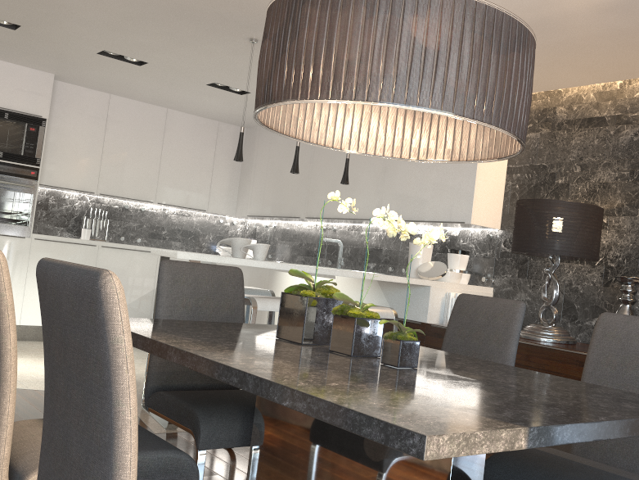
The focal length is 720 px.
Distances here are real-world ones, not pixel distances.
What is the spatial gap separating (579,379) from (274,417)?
2.50 metres

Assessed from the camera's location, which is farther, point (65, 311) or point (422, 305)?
point (422, 305)

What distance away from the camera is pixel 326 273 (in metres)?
4.69

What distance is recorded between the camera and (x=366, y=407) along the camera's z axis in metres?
1.32

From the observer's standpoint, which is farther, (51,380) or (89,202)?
(89,202)

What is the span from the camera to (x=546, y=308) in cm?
481

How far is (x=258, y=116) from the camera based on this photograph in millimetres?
2135

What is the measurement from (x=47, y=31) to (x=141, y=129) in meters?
2.24

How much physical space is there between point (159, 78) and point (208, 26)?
182cm

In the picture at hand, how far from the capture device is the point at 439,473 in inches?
67.3

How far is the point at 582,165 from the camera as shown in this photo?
5.10 meters

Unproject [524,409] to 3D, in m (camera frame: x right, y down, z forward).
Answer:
(0.42, 0.35, 1.46)

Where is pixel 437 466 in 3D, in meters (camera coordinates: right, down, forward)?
(0.28, 0.55, 1.72)

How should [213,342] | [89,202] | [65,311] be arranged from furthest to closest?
[89,202], [213,342], [65,311]

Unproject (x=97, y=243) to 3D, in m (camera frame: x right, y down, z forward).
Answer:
(-2.16, 0.04, 7.30)

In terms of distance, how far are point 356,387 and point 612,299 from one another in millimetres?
3769

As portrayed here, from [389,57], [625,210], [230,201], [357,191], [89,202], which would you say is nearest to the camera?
[389,57]

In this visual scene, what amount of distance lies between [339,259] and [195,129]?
2.39 metres

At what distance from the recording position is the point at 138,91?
7253mm

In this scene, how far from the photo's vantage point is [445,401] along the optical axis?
1467 mm

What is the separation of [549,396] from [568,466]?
0.57m

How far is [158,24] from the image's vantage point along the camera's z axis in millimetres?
4987

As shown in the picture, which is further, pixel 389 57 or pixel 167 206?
pixel 167 206
